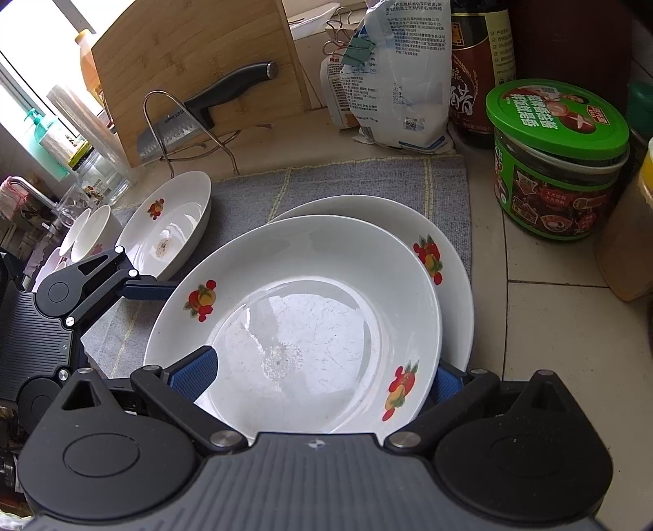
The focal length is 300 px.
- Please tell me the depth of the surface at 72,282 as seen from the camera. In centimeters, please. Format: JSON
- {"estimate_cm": 16.7}
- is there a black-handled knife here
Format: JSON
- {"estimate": true}
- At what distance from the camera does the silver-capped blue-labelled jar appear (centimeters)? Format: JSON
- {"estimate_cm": null}
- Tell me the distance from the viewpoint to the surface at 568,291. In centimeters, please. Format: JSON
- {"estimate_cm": 14.4}
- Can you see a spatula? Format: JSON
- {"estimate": false}
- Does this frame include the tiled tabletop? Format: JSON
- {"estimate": true}
